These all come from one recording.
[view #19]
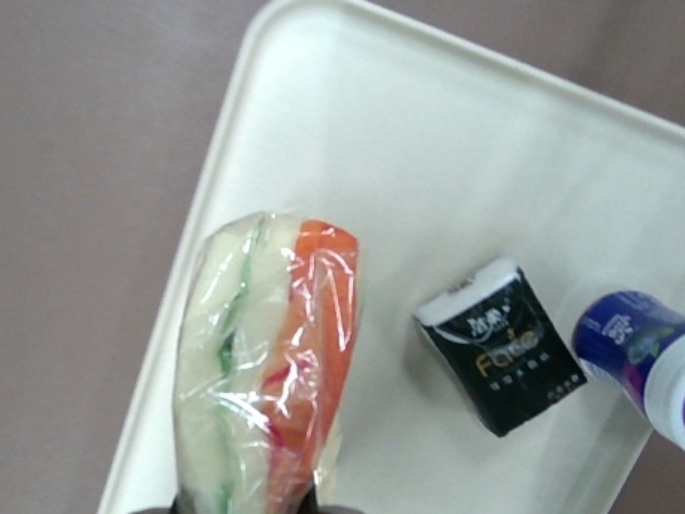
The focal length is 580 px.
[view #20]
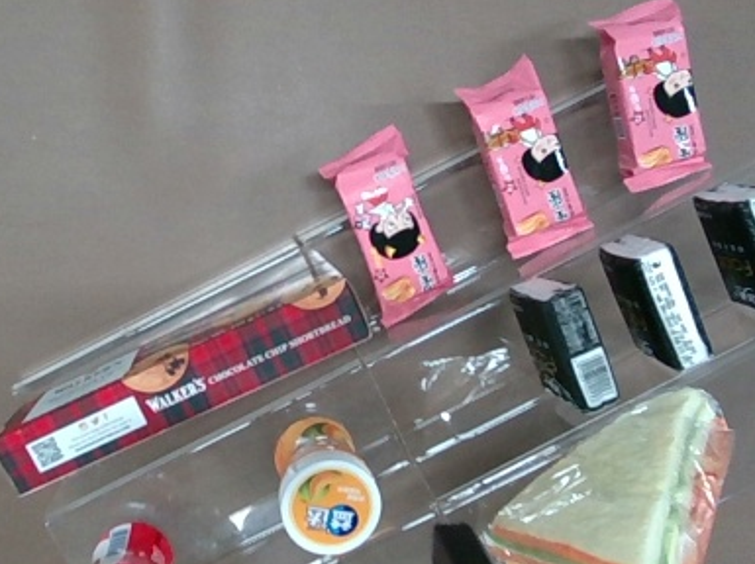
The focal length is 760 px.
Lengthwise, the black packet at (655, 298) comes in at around 8.5 cm.
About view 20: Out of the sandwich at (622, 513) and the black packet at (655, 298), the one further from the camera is the black packet.
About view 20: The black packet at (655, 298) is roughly 4.3 cm across.
